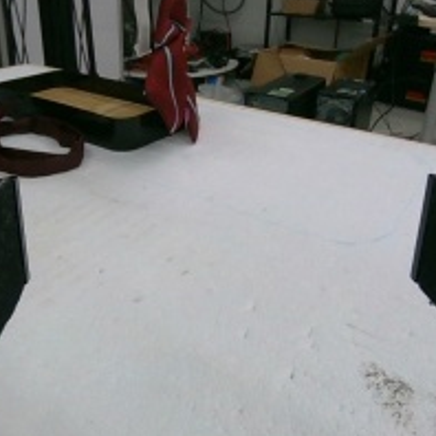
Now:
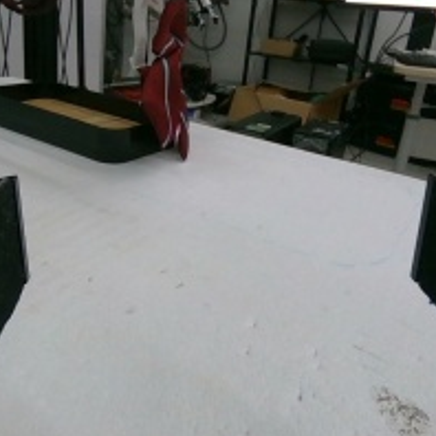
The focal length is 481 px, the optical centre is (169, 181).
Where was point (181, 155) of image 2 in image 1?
[192, 137]
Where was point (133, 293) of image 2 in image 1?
[140, 283]
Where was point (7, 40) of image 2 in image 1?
[24, 24]
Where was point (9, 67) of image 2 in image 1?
[28, 51]
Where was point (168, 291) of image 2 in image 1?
[173, 279]
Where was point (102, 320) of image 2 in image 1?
[112, 310]
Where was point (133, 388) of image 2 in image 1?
[138, 373]
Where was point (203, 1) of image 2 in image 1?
out of view
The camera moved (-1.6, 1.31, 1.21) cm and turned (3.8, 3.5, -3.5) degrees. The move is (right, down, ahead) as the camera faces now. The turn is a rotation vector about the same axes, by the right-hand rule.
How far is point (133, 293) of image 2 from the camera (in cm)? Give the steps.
Match in image 1: (140, 283)
Lens distortion: small
Corrected for the turn = (140, 283) rotated by (-3.8, -3.5, 3.5) degrees = (102, 315)
Shift in x = 102 - 133 = -31 px
Pixels from centre = 102 - 169 = -67 px
Depth = (focal length · move right - pixels from centre · move ahead) / shift = (481 · (-1.6) - (-67) · 1.21) / (-31) = (-769.6 - (-81.07)) / (-31) = -688.53 / (-31) = 22.2 cm
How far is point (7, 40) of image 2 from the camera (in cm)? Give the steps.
Match in image 1: (24, 24)
Lens distortion: small
Corrected for the turn = (24, 24) rotated by (-3.8, -3.5, 3.5) degrees = (4, 46)
Shift in y = 46 - 40 = 6 px, too small to triangulate
Depth by eye ≈ 147.5 cm
